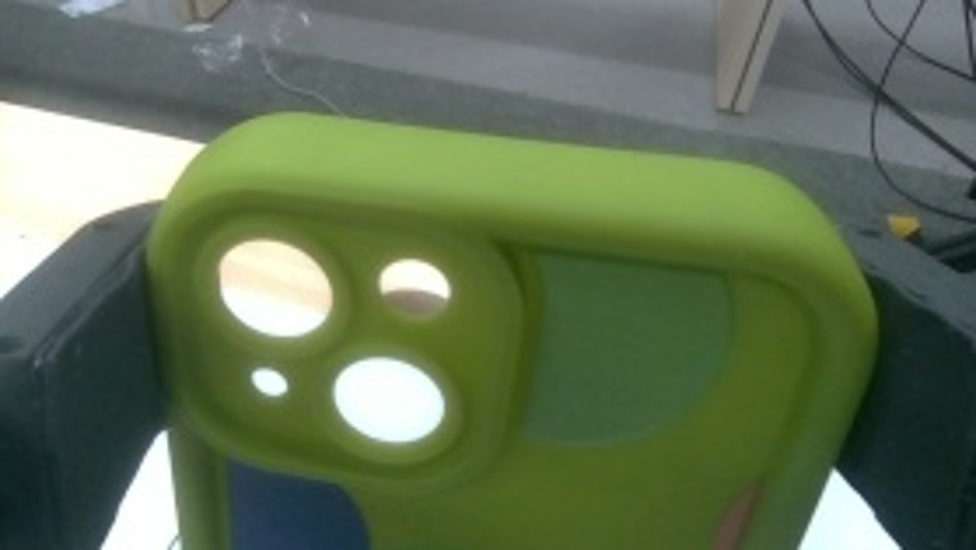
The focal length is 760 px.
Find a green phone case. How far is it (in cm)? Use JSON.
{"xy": [519, 397], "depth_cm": 8.4}
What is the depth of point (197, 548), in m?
0.097
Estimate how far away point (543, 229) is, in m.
0.075
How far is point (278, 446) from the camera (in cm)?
8.9
